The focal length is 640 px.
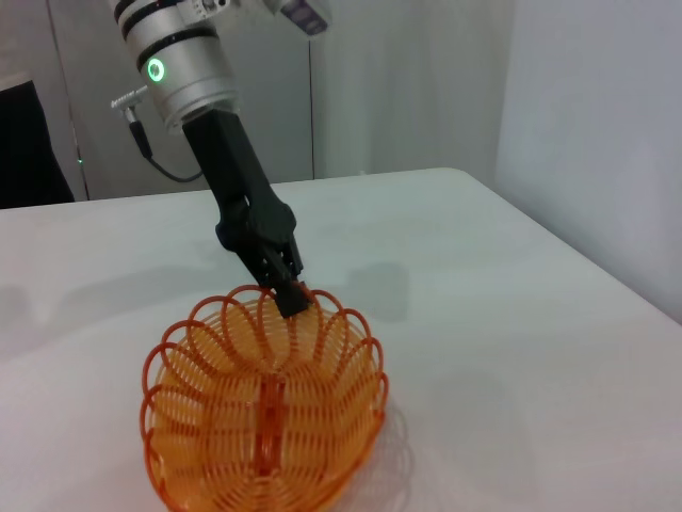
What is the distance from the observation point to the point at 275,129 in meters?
2.183

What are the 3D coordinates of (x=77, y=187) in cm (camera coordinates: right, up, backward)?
(-86.7, 22.6, -208.3)

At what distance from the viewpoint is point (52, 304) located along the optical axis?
0.557m

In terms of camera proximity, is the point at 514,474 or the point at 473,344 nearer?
the point at 514,474

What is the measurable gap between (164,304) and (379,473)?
25.9 centimetres

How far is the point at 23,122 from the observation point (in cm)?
141.4

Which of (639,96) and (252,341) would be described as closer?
(252,341)

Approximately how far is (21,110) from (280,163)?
0.967 meters

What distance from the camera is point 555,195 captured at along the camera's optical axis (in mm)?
749

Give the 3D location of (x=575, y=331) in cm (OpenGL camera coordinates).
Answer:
(19.3, -6.2, -55.0)

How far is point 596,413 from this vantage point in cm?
45.8

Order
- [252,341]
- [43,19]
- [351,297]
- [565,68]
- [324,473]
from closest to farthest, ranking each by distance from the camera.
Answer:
1. [324,473]
2. [252,341]
3. [351,297]
4. [565,68]
5. [43,19]

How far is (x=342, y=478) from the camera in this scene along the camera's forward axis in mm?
365

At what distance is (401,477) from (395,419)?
5.1 cm

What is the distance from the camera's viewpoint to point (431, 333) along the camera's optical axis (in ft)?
1.766

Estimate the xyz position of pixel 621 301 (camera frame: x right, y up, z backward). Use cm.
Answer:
(25.1, -4.0, -59.6)

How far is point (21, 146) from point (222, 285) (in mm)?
1066

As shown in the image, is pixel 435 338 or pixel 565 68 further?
pixel 565 68

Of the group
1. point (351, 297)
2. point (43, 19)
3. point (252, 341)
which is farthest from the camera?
point (43, 19)

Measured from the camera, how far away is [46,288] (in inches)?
22.83

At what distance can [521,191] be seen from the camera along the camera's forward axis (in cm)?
81.5

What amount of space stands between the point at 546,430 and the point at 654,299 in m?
0.249

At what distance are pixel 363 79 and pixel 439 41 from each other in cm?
43.0
